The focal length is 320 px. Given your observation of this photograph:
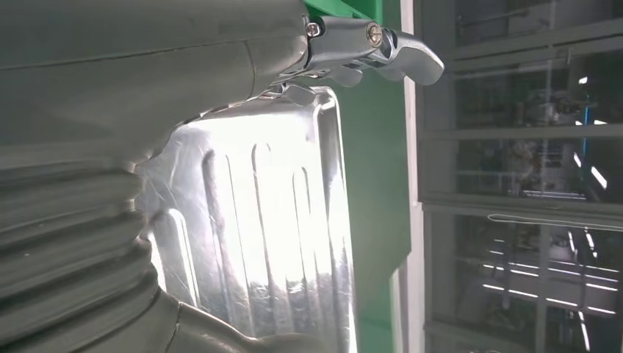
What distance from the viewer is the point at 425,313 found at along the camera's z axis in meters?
3.02
